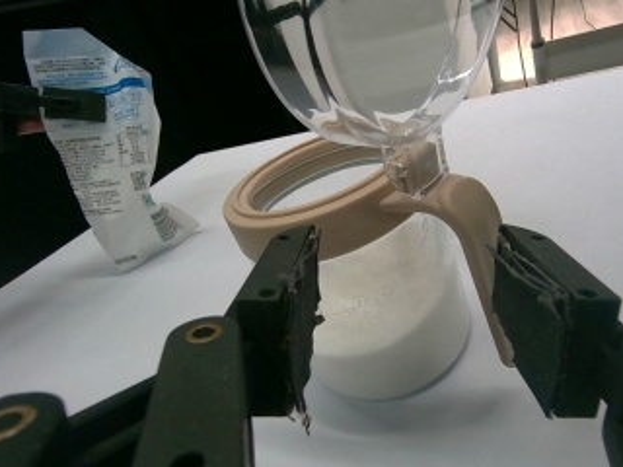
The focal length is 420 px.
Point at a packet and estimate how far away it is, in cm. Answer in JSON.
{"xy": [106, 150], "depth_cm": 32.9}
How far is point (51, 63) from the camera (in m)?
0.313
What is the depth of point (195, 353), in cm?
6.4
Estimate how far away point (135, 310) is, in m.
0.312
